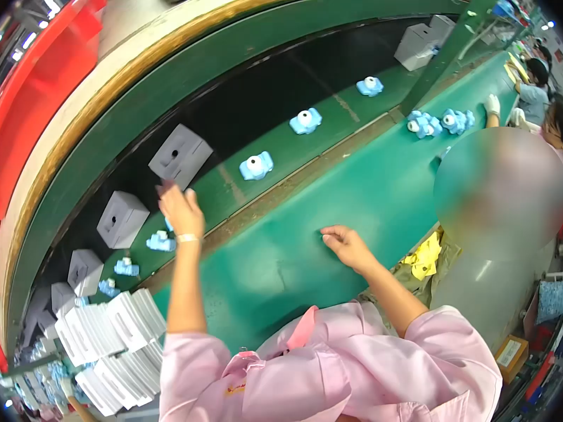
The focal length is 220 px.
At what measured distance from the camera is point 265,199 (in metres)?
0.555

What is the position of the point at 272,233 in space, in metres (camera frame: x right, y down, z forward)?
(-0.021, 0.054, 0.528)

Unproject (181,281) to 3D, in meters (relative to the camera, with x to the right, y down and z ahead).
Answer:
(-0.186, 0.131, 0.356)

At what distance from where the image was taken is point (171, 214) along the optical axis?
0.402 meters

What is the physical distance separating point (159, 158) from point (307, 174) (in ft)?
1.299

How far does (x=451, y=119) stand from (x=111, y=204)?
3.576 feet

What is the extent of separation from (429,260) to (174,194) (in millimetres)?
937

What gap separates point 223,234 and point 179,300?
0.229 m

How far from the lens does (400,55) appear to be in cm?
58.0

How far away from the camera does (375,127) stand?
56.2cm

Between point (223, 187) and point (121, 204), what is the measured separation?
306mm

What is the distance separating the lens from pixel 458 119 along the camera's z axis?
1.620 feet

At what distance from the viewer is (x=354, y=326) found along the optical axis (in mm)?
365

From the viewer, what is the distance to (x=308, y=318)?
404mm

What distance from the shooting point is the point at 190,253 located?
38.2 cm

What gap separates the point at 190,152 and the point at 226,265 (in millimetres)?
301

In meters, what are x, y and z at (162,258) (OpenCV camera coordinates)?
(-0.349, 0.139, 0.558)

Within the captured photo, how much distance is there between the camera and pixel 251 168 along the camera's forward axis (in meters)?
0.540
